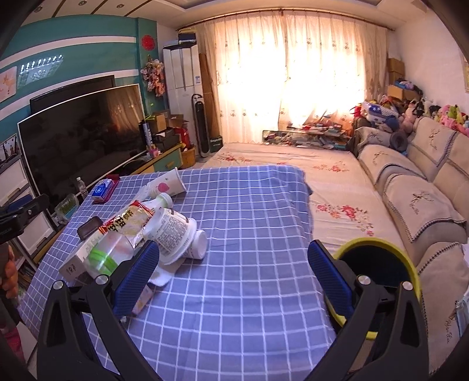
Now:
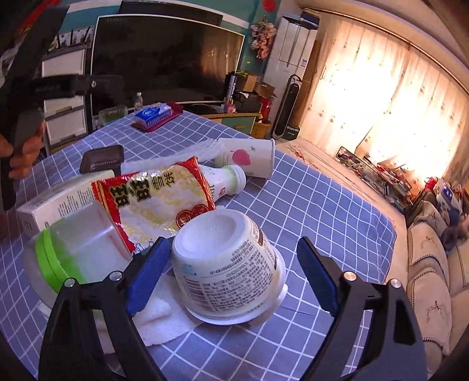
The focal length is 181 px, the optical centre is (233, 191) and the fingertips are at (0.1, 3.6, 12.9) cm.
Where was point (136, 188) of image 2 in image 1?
[118, 222]
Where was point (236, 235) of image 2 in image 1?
[161, 215]
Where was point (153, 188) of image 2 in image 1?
[125, 219]
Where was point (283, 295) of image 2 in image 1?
[199, 233]
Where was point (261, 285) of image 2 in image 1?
[181, 229]
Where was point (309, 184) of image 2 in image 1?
[214, 179]
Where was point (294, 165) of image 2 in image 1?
[200, 173]
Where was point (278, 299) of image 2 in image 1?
[196, 235]
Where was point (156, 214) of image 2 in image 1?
[132, 230]
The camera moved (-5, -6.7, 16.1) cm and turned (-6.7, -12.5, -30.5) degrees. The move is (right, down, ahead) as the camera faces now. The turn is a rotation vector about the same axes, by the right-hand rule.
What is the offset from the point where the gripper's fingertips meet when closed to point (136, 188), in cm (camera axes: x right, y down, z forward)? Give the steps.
Match in image 1: (118, 222)
Lens distortion: too large to triangulate
Estimated depth ≈ 13.6 cm
Right of the camera ≈ -8.1 cm
Down from the camera ≈ -0.3 cm
Offset = (right, down, depth) - fingertips = (-8.1, -0.3, 13.6) - (0.1, 3.6, 12.9) = (-8.2, -3.9, 0.7) cm
Between the fingers? no
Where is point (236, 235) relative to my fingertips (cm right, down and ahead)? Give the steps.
Match in image 1: (161, 215)
Lens distortion: small
Without the rotation = (161, 215) rotated by (6.7, 12.5, 30.5) degrees = (205, 166)
Shift in y = 166 - 235 = -69 px
Pixels from centre = 166 - 191 = -25 px
Depth = (focal length · move down - pixels from centre · move ahead) / shift = (181 · (-6.7) - (-25) · 16.1) / (-69) = (-1212.7 - (-402.5)) / (-69) = -810.2 / (-69) = 11.7 cm
Right of the camera = (x - centre x) · depth / focal length = (236 - 233) · 11.7 / 181 = 0.2 cm
Down from the camera = (y - centre y) · depth / focal length = (235 - 191) · 11.7 / 181 = 2.8 cm
Offset = (right, down, depth) - fingertips = (0.2, 2.8, 11.7) - (0.1, 3.6, 12.9) = (0.1, -0.8, -1.2) cm
Between the fingers? maybe
